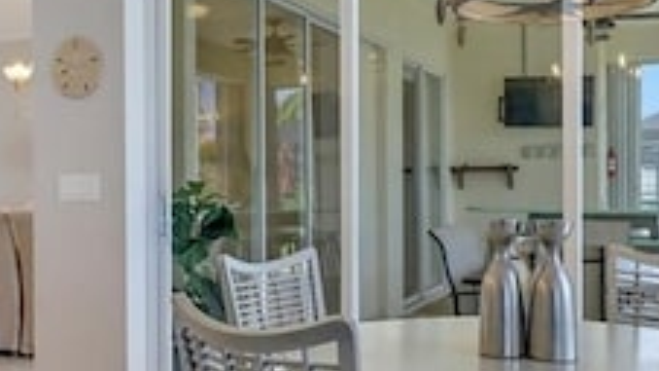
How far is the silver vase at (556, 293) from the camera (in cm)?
196.3
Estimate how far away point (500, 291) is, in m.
2.011
